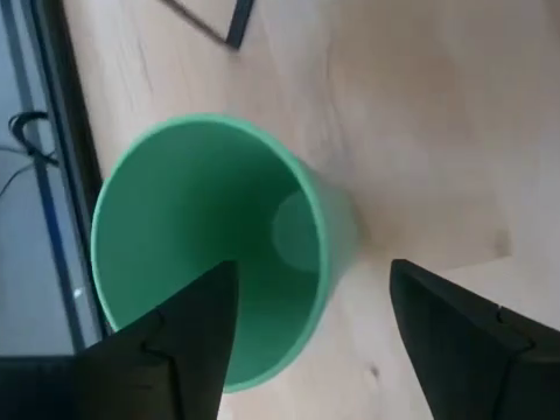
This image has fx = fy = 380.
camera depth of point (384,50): 0.210 metres.
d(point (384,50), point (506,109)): 0.071 metres.
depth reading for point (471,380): 0.068 metres.
